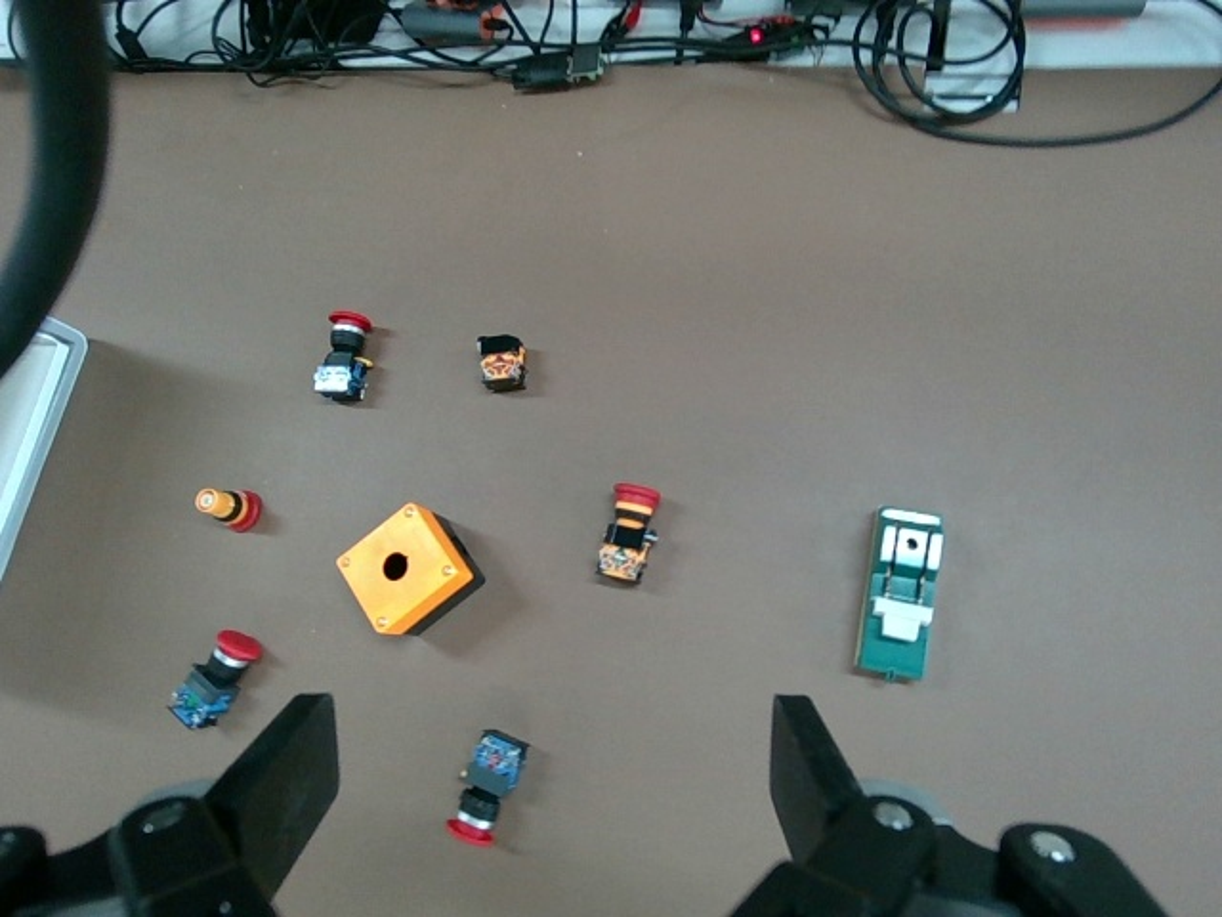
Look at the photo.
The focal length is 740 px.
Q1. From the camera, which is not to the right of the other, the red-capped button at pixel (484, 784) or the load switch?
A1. the red-capped button

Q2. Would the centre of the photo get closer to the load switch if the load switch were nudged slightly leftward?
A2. yes

